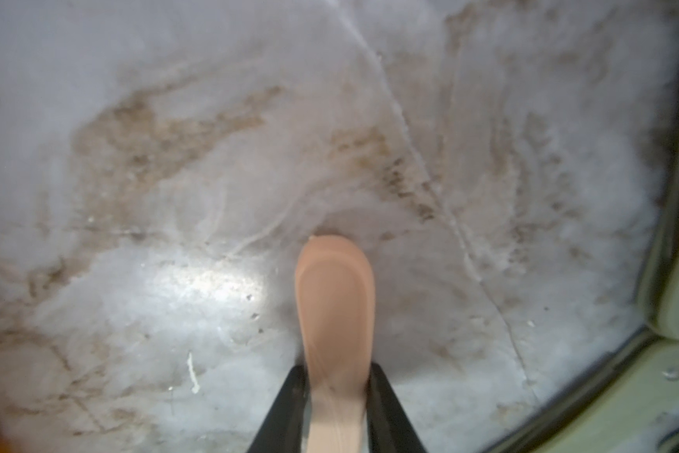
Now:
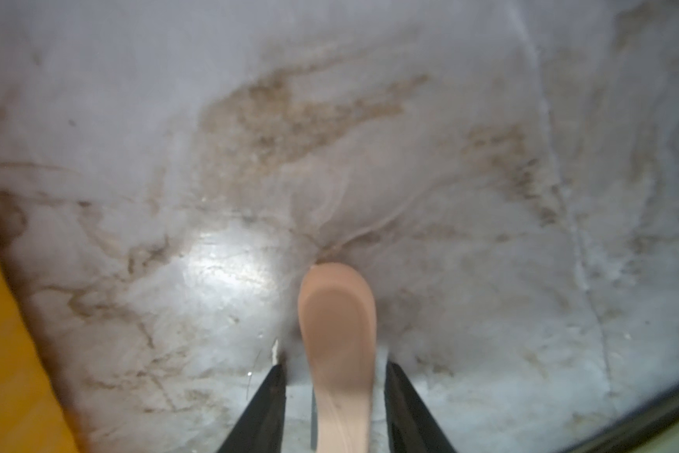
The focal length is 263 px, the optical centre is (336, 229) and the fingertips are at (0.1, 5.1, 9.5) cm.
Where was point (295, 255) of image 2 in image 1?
[190, 267]
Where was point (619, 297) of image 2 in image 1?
[513, 286]
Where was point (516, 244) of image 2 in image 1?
[401, 241]
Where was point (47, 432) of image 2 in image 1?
out of view
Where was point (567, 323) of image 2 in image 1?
[469, 315]
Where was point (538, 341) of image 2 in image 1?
[445, 335]
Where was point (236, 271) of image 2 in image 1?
[136, 287]
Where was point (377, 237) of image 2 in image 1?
[266, 245]
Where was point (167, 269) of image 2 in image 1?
[69, 290]
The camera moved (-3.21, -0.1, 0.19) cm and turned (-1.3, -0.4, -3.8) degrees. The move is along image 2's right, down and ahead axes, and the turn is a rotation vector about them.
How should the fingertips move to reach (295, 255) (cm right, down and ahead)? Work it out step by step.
In image 1: (190, 267)
Lens distortion: small
With the camera's turn undone = (190, 267) rotated by (1.3, 0.4, 3.8) degrees = (191, 251)
Parallax in x = 191 − 295 = -104 px
Pixels from centre = 191 − 336 = -145 px
Depth = (focal length × move right − pixels from centre × move ahead) / parallax = (263 × (-3.21) − (-145) × 0.19) / (-104) = (-844.23 − (-27.55)) / (-104) = -816.68 / (-104) = 7.9 cm
Right of the camera = (x − centre x) × depth / focal length = (295 − 336) × 7.9 / 263 = -1.2 cm
Down from the camera = (y − centre y) × depth / focal length = (255 − 229) × 7.9 / 263 = 0.8 cm
From the fingertips = (right, down, depth) − fingertips = (-1.2, 0.8, 7.9) − (0.1, 5.1, 9.5) = (-1.3, -4.3, -1.6) cm
Between the fingers? no
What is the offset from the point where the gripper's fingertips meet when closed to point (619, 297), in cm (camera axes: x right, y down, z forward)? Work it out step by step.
In image 1: (513, 286)
Lens distortion: small
With the camera's turn undone = (513, 286) rotated by (1.3, 0.4, 3.8) degrees = (511, 292)
Parallax in x = 511 − 619 = -108 px
Pixels from centre = 511 − 336 = 175 px
Depth = (focal length × move right − pixels from centre × move ahead) / parallax = (263 × (-3.21) − 175 × 0.19) / (-108) = (-844.23 − 33.25) / (-108) = -877.48 / (-108) = 8.1 cm
Right of the camera = (x − centre x) × depth / focal length = (619 − 336) × 8.1 / 263 = 8.7 cm
Down from the camera = (y − centre y) × depth / focal length = (297 − 229) × 8.1 / 263 = 2.1 cm
From the fingertips = (right, down, depth) − fingertips = (8.7, 2.1, 8.1) − (0.1, 5.1, 9.5) = (8.6, -3.0, -1.4) cm
Between the fingers? no
